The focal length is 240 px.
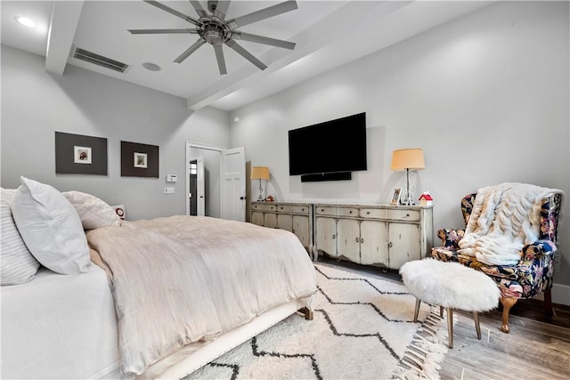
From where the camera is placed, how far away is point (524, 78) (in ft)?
7.78

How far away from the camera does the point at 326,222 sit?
3473 mm

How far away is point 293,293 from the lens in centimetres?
173

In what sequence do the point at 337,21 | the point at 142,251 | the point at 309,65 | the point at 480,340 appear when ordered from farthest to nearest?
the point at 309,65, the point at 337,21, the point at 480,340, the point at 142,251

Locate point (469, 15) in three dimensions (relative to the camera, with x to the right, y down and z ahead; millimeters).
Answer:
(2053, -1939, 2652)

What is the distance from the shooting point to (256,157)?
16.6 feet

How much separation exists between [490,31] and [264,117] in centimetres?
349

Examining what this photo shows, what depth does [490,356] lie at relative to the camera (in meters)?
1.51

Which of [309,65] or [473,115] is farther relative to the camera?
[309,65]

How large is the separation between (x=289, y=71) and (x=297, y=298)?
339cm

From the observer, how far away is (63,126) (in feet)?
11.2

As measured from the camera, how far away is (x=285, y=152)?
14.7 feet

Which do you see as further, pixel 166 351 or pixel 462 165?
pixel 462 165

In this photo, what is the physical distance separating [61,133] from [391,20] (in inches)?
180

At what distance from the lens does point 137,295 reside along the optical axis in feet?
3.67

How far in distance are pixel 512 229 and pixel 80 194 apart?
4027mm

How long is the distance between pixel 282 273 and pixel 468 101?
2789mm

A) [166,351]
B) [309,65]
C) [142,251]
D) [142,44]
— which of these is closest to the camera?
[166,351]

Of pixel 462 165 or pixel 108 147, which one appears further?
pixel 108 147

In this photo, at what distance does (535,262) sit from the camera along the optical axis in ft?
5.95

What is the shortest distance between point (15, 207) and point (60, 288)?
419mm

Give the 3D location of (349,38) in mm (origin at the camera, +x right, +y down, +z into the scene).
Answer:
(804, -1885, 2973)

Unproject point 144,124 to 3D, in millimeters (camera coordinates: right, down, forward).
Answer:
(-2474, -1162, 4211)
